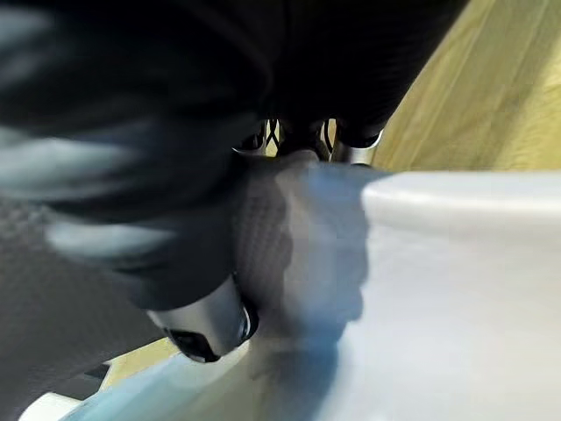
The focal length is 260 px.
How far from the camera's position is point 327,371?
85mm

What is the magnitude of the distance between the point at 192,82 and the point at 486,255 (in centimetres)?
8.3

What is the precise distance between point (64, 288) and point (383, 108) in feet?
0.313

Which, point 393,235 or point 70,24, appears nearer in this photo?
point 70,24

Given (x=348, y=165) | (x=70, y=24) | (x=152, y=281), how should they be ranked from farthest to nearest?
(x=348, y=165), (x=152, y=281), (x=70, y=24)

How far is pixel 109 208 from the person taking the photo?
0.159ft

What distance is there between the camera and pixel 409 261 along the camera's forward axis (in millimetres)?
77

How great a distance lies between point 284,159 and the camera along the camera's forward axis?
78 millimetres

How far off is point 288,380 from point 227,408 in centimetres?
2.1

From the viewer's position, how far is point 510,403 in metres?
0.073

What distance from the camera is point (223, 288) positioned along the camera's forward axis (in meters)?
0.068

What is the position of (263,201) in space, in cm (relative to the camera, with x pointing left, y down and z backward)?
(0.3, -0.6, -7.7)

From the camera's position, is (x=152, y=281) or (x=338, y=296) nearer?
(x=152, y=281)

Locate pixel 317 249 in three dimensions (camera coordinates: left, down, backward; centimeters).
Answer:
(-1.3, 0.9, -8.0)

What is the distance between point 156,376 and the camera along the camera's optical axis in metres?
0.094

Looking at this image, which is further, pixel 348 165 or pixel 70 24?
pixel 348 165

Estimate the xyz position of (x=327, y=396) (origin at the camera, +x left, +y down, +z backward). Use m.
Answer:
(-0.017, 0.055, -0.082)

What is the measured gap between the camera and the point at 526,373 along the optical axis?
74 millimetres

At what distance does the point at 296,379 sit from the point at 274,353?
11 mm

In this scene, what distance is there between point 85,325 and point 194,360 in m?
0.029

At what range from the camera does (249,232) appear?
79 millimetres

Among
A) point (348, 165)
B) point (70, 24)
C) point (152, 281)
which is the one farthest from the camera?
point (348, 165)

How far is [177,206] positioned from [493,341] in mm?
95
